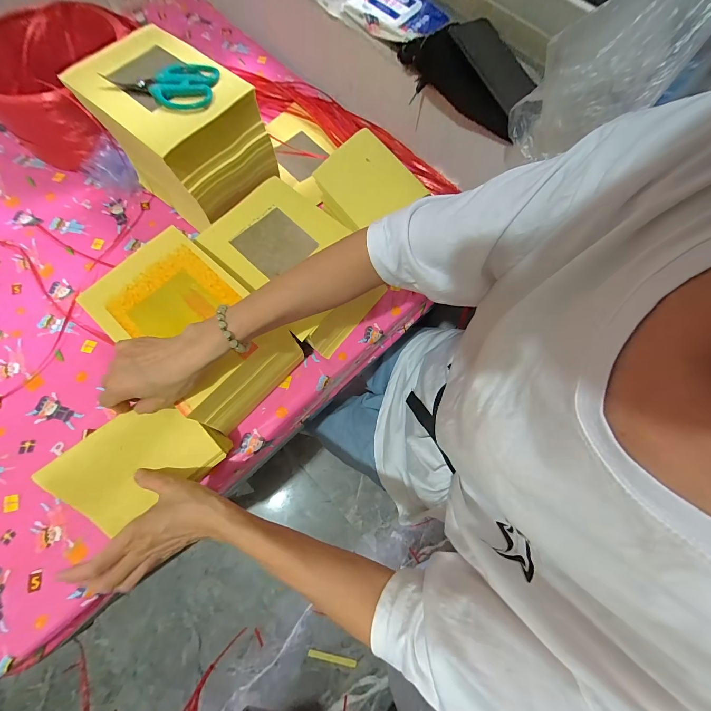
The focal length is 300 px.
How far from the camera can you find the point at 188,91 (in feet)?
1.30

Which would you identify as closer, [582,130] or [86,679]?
[582,130]

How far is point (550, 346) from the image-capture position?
219 mm

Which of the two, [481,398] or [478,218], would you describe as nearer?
[478,218]

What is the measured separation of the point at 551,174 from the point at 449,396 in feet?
0.83

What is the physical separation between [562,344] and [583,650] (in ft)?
0.59

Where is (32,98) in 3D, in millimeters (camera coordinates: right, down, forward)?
(-507, -404, 472)

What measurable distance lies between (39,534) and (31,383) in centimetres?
21.3

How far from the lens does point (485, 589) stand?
25.6 centimetres

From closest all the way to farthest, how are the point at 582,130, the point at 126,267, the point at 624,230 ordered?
the point at 624,230 < the point at 582,130 < the point at 126,267

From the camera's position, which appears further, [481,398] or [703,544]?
[481,398]

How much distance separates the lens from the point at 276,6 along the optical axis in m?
0.63

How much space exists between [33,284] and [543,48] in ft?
2.88

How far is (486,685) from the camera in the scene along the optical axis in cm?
19.9

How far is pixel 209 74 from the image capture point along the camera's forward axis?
41.0 centimetres

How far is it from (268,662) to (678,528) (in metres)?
1.25

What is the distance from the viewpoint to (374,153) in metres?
0.46

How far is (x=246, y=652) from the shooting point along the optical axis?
93.9cm

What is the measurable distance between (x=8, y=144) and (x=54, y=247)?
278 millimetres

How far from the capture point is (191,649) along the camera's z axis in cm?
94.7

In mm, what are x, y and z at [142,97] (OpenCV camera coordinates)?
(-291, -352, 410)

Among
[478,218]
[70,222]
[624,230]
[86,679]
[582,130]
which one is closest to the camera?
[624,230]

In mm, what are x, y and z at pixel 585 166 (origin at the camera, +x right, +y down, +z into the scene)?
(158, -130, 206)
